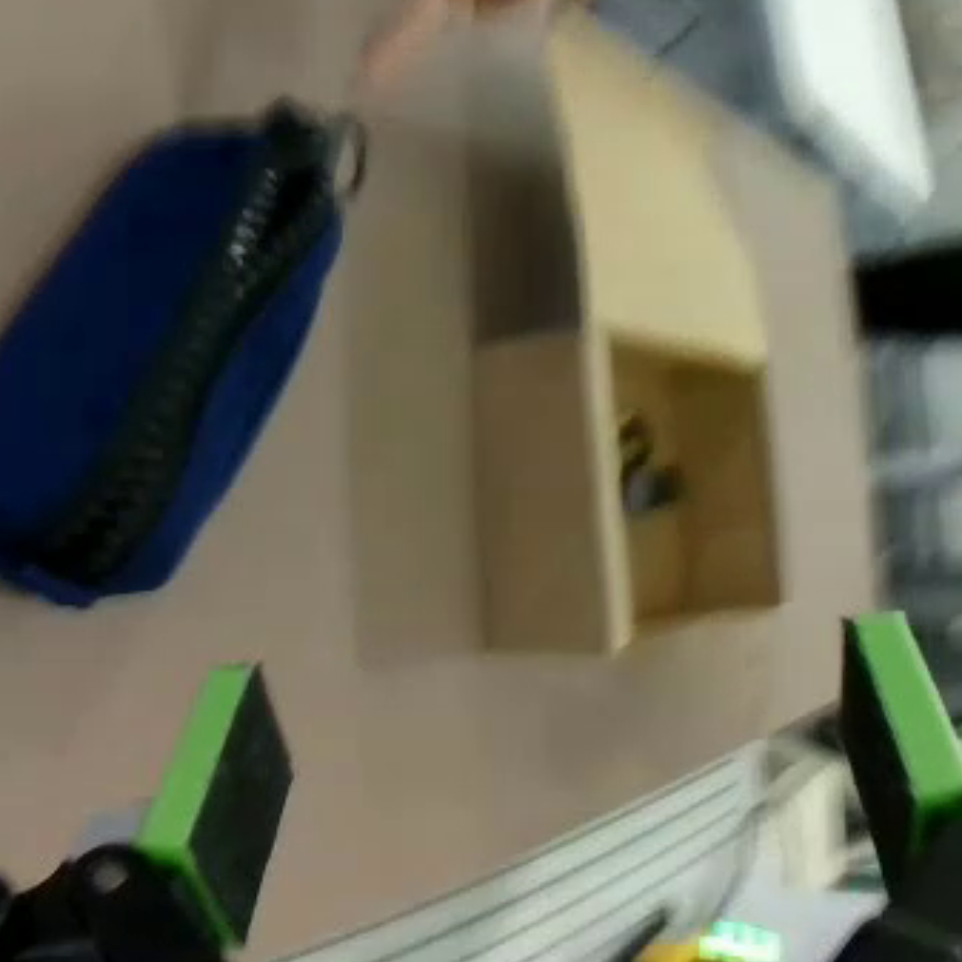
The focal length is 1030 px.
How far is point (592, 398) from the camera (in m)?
0.549
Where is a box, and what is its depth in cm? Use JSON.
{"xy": [649, 338], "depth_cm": 61.0}
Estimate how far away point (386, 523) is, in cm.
52.7
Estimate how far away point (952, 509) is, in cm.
396.9
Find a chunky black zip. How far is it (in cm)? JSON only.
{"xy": [284, 215], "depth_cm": 37.4}
